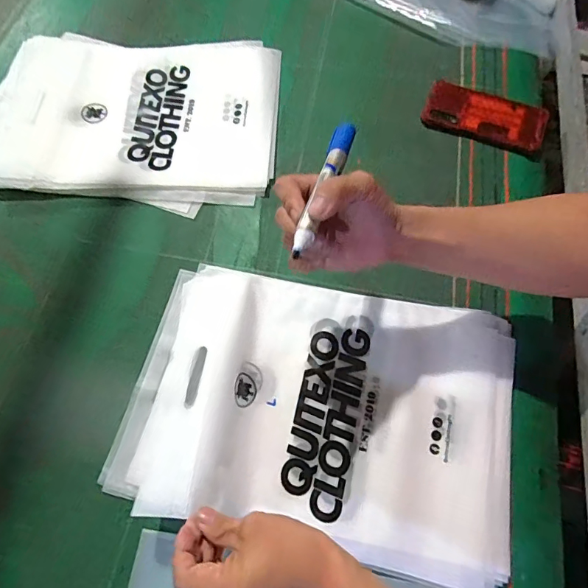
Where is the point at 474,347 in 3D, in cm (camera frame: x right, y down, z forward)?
(20.0, 5.9, 49.0)

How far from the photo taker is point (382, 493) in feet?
1.464

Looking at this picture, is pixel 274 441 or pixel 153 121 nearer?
pixel 274 441

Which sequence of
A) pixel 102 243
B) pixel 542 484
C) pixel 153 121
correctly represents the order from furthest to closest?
pixel 153 121 > pixel 102 243 > pixel 542 484

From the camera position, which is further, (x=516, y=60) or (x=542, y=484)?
(x=516, y=60)

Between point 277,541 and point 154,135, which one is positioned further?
point 154,135

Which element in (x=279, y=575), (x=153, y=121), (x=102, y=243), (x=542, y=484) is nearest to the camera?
(x=279, y=575)

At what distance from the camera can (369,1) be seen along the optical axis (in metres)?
0.693

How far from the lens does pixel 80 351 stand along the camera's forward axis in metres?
0.533

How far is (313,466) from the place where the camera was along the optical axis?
463mm

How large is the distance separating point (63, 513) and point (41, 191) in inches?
15.79

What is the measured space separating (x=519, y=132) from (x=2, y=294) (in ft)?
2.334

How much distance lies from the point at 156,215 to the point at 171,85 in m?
0.223

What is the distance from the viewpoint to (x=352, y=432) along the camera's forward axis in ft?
1.548

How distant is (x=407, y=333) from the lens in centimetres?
50.4

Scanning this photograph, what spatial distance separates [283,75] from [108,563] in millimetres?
658

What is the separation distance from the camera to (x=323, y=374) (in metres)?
0.493

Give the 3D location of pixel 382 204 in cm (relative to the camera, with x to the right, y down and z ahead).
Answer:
(7.5, -7.6, 36.7)

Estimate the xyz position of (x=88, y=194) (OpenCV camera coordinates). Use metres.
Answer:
(-0.278, -0.135, 0.593)

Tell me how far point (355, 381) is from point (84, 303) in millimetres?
344

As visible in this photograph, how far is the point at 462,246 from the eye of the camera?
0.387 m

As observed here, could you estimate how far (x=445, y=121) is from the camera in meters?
0.598

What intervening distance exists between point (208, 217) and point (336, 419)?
30.2cm
